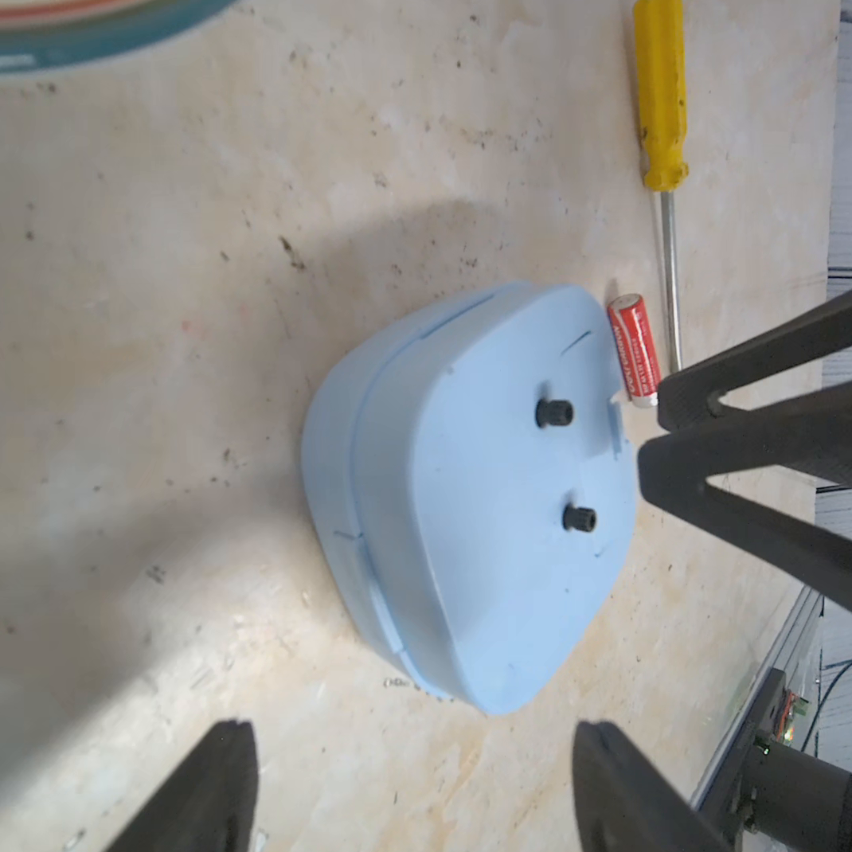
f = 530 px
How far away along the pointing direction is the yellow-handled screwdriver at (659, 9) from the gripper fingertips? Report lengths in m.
0.186 metres

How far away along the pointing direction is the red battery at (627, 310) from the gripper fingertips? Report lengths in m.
0.145 metres

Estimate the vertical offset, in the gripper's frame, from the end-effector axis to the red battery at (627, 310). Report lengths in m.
0.034 metres up

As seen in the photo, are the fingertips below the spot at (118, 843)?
no

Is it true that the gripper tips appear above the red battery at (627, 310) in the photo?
no

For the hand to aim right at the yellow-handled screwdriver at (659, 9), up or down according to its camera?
up

